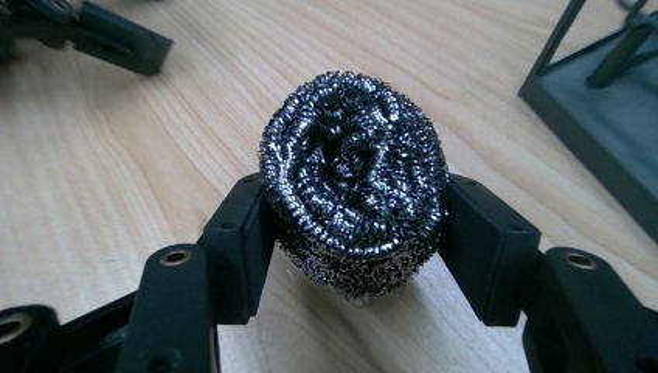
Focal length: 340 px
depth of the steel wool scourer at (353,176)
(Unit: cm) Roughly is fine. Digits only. 8
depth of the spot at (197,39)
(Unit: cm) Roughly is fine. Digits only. 20
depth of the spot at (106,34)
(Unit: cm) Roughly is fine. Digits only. 16
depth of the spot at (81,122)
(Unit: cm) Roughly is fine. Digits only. 17
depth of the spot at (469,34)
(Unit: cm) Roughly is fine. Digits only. 20
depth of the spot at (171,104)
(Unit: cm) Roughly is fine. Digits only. 17
